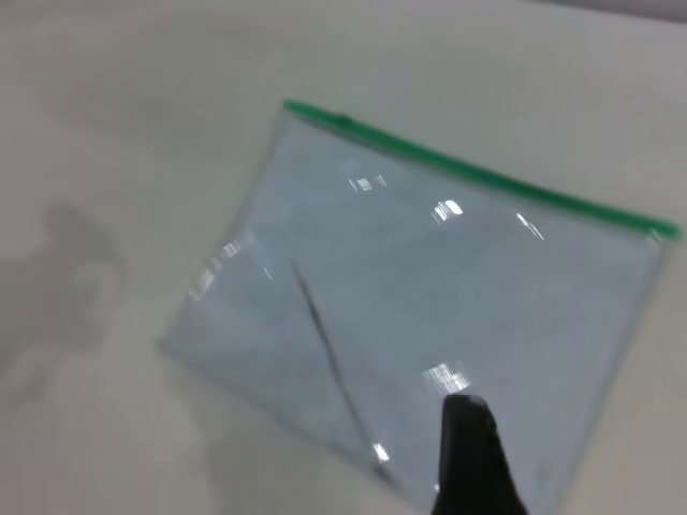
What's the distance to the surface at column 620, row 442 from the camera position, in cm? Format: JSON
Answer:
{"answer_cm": 36.5}
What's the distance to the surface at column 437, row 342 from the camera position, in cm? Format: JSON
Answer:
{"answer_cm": 41.3}
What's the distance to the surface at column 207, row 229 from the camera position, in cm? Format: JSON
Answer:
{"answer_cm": 48.5}
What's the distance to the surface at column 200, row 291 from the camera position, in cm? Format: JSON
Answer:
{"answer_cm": 47.2}
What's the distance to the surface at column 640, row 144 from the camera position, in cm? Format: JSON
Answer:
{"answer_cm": 41.7}
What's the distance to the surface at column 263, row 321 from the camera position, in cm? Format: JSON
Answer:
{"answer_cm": 45.3}
